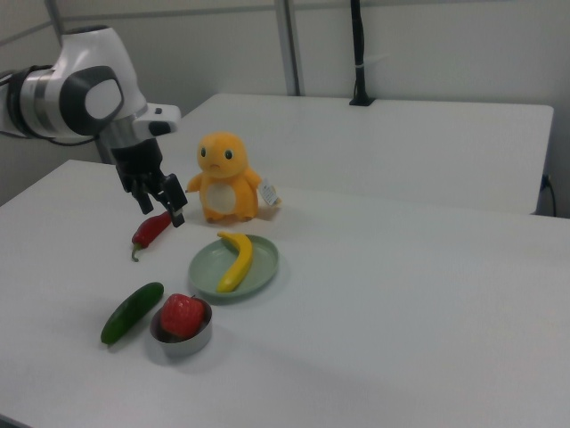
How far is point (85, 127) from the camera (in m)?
0.744
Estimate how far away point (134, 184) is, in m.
0.936
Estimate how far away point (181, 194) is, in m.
0.909
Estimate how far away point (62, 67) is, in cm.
74.3
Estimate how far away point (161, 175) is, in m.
0.909
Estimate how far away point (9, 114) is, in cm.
75.7
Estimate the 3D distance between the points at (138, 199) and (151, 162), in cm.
12.3
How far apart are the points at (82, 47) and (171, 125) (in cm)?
17.0
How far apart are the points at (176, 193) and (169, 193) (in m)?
0.014
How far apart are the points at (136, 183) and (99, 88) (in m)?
0.221
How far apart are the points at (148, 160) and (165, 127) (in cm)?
6.7
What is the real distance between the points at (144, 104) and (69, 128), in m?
0.149
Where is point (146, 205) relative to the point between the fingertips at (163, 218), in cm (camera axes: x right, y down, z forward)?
-3.5, -2.3, 1.8
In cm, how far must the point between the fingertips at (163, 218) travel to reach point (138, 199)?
5.7
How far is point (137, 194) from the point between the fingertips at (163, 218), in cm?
6.2
